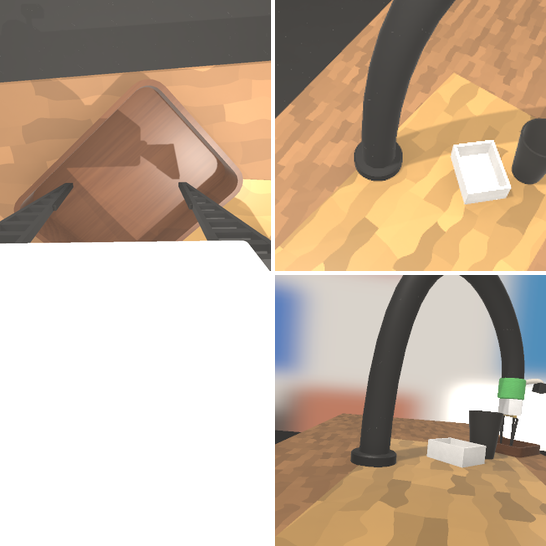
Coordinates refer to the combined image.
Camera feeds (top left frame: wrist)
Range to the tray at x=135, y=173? about 17.4cm
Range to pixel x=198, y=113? about 16.8cm
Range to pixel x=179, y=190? about 17.8cm
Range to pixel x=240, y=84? about 16.4cm
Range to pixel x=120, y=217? about 18.2cm
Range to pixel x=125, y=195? about 17.8cm
